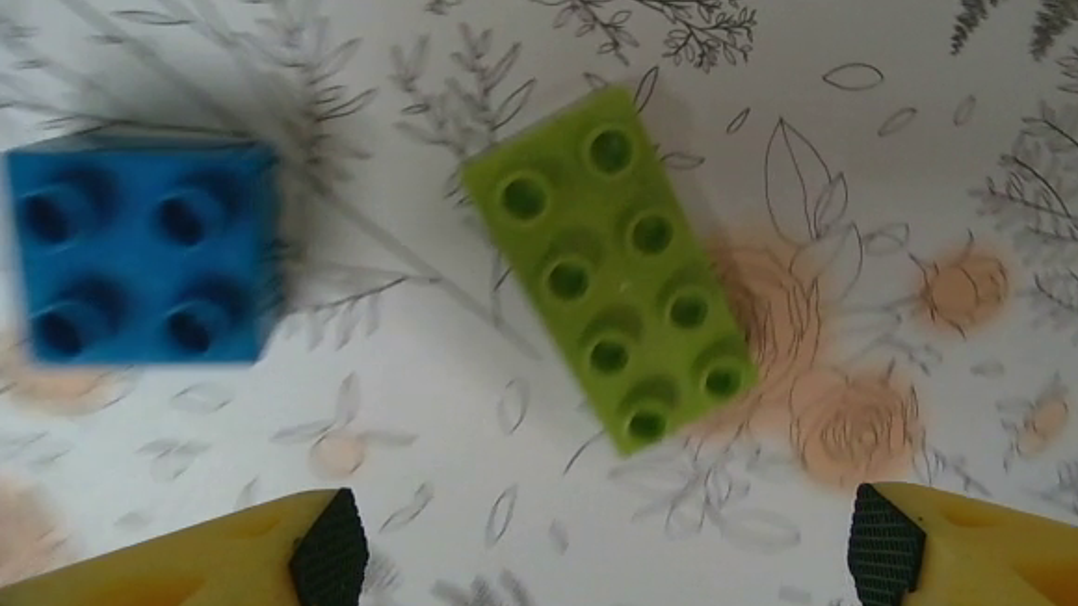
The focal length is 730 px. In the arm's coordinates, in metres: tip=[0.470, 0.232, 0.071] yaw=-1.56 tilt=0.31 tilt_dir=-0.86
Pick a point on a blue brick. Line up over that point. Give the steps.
Blue brick: at (145, 237)
Going straight down, the gripper lands at: (543, 369)
Error right in the image ≈ -0.059 m
Error up in the image ≈ 0.036 m
Image right, in the arm's axes = (cos(yaw), sin(yaw)) = (cos(-1.56), sin(-1.56)) = (0.011, -1.000)
Image up, in the arm's axes = (-sin(yaw), cos(yaw)) = (1.000, 0.011)
Move = error right * image right + error up * image up = -0.059 * (0.011, -1.000) + 0.036 * (1.000, 0.011) = (0.035, 0.059) m
Goal = tip + move = (0.470, 0.232) + (0.035, 0.059) = (0.505, 0.291) m
Length of the move = sqrt(0.035^2 + 0.059^2) = 0.069 m
Lined up before the move (within 0.02 m)? 0.069 >= 0.02, so no
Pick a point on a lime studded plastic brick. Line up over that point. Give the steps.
Lime studded plastic brick: at (577, 199)
Going straight down, the gripper lands at: (543, 369)
Error right in the image ≈ 0.005 m
Error up in the image ≈ 0.036 m
Image right, in the arm's axes = (cos(yaw), sin(yaw)) = (cos(-1.56), sin(-1.56)) = (0.011, -1.000)
Image up, in the arm's axes = (-sin(yaw), cos(yaw)) = (1.000, 0.011)
Move = error right * image right + error up * image up = 0.005 * (0.011, -1.000) + 0.036 * (1.000, 0.011) = (0.036, -0.005) m
Goal = tip + move = (0.470, 0.232) + (0.036, -0.005) = (0.506, 0.227) m
Length of the move = sqrt(0.036^2 + (-0.005)^2) = 0.036 m
Lined up before the move (within 0.02 m)? 0.036 >= 0.02, so no
